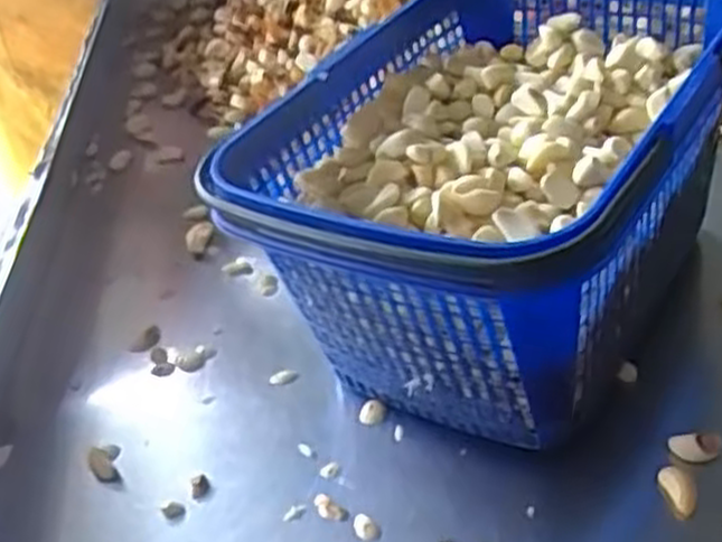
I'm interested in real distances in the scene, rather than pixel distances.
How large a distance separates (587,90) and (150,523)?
38.8 centimetres

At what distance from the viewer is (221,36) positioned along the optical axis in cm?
98.4

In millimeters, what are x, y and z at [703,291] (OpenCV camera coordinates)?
(240, 14, 587)

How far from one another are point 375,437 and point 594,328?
17.0cm

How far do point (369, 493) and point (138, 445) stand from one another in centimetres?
15.5

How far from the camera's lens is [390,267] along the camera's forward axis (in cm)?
40.6

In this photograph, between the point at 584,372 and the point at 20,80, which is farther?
the point at 20,80

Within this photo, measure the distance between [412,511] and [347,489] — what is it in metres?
0.043

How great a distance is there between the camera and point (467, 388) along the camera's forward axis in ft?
1.568

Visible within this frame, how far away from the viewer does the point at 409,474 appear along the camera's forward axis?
520 millimetres

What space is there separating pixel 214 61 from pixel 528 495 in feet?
2.134

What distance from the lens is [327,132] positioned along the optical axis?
1.835ft

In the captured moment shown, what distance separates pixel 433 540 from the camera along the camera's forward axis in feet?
1.565

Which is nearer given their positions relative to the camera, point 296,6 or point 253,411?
point 253,411

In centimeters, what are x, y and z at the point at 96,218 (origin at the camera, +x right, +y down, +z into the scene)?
(-24.0, -4.7, 83.4)

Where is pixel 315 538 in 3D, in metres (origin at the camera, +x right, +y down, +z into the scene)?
(-0.025, 0.151, 0.493)

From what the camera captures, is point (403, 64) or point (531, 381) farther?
point (403, 64)

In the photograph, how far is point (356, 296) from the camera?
469 mm

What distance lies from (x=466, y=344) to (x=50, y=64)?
3.022ft

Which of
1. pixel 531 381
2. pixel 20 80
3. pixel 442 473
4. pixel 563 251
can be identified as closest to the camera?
pixel 563 251

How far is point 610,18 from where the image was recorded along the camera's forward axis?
0.619 meters

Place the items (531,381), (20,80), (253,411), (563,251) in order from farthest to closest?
(20,80), (253,411), (531,381), (563,251)

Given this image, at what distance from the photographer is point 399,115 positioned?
1.891 ft
